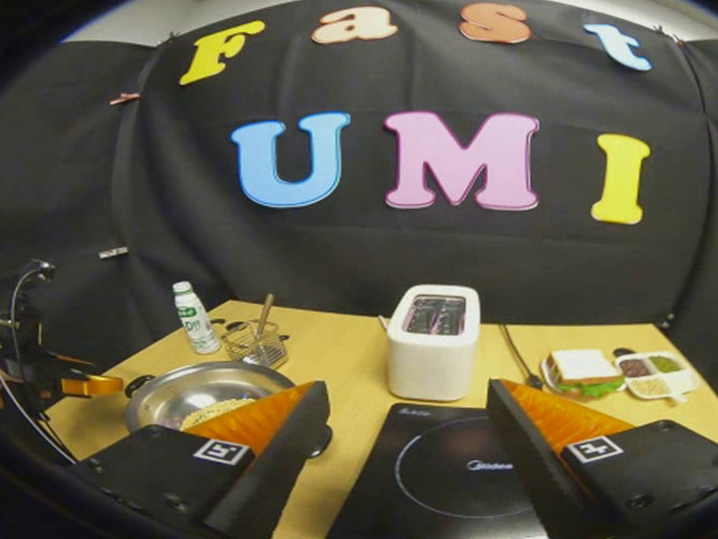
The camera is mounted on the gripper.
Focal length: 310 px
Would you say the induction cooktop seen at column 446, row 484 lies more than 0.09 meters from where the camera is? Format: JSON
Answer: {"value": true}
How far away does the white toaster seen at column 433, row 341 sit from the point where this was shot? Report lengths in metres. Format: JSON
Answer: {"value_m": 0.361}
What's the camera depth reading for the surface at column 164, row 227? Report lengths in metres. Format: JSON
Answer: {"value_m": 0.799}
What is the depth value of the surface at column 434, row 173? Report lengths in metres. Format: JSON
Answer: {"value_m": 0.635}
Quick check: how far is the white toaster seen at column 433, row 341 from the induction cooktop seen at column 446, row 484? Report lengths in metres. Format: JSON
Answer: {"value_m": 0.203}
